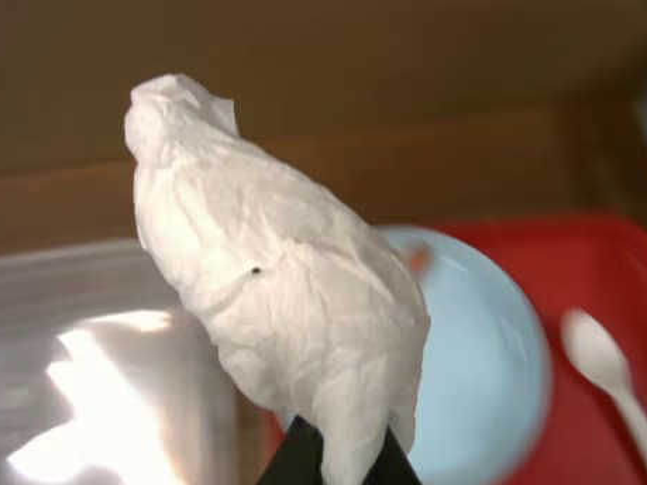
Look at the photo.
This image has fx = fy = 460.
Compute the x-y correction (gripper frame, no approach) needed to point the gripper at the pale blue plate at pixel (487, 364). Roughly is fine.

Go 103 millimeters right and 144 millimeters down.

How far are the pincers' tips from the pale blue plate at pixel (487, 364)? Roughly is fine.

That's about 260 millimeters.

